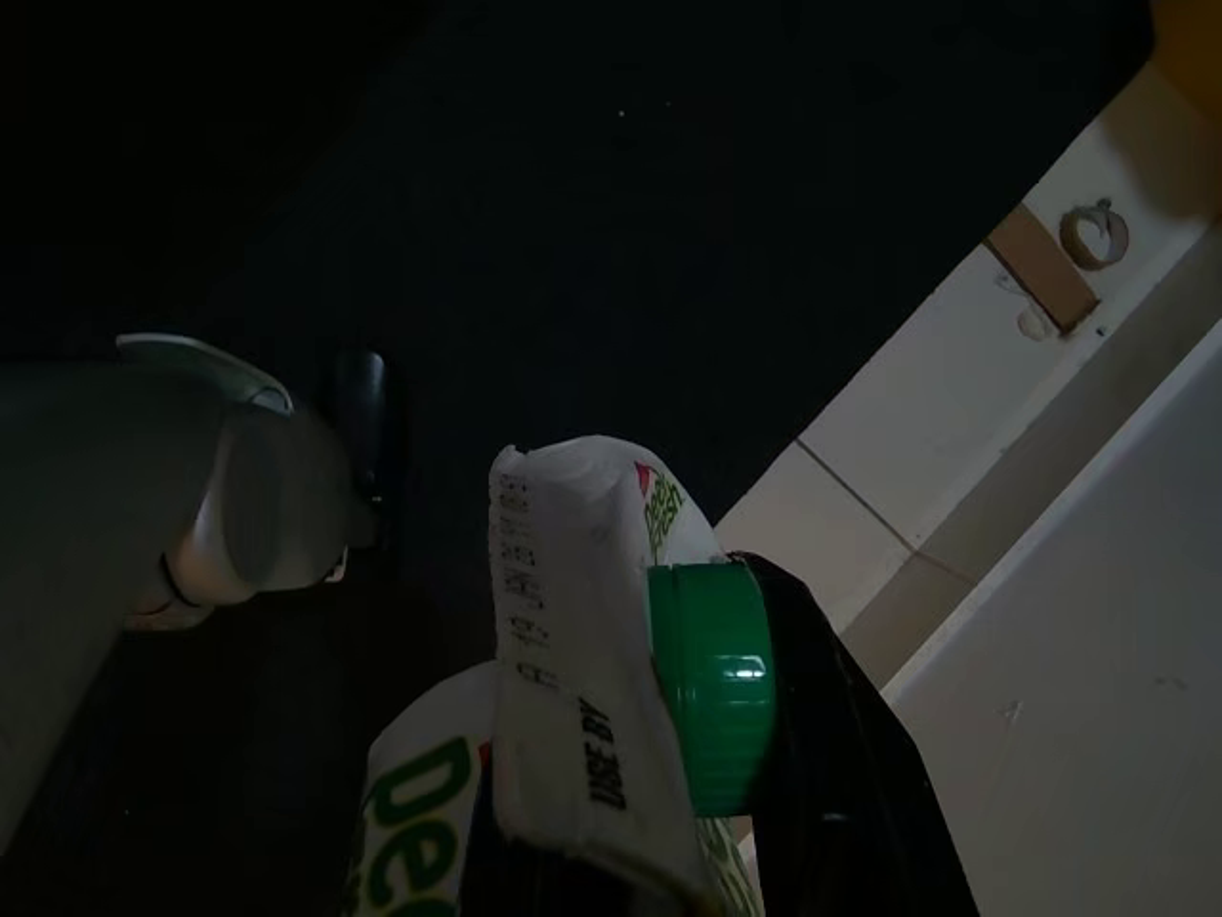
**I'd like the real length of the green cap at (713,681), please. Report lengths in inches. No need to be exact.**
1 inch.

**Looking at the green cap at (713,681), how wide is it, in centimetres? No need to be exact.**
1 centimetre.

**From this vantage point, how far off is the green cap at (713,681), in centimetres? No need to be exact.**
7 centimetres.

